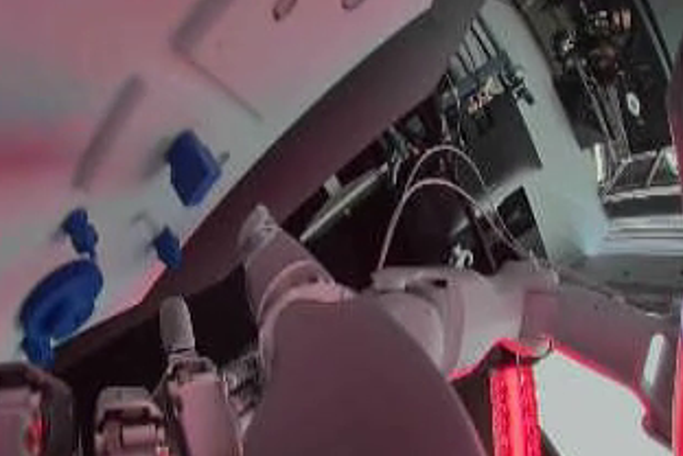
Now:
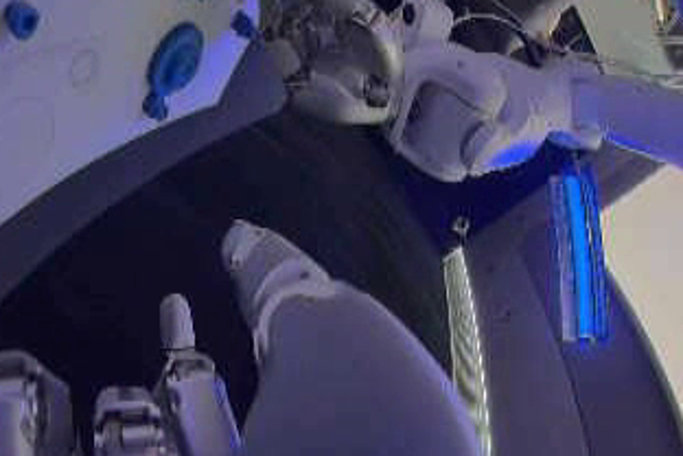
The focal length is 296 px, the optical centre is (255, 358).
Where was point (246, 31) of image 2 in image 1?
[167, 251]
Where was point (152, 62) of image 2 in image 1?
[22, 311]
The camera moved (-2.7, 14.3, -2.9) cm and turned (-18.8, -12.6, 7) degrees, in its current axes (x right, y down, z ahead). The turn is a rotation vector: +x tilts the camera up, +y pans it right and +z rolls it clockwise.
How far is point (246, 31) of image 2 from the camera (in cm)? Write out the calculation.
In image 1: (167, 251)
Lens distortion: too large to triangulate
Estimated depth ≈ 24.3 cm
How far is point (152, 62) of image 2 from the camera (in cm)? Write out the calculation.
In image 1: (22, 311)
Lens distortion: too large to triangulate
Estimated depth ≈ 19.6 cm
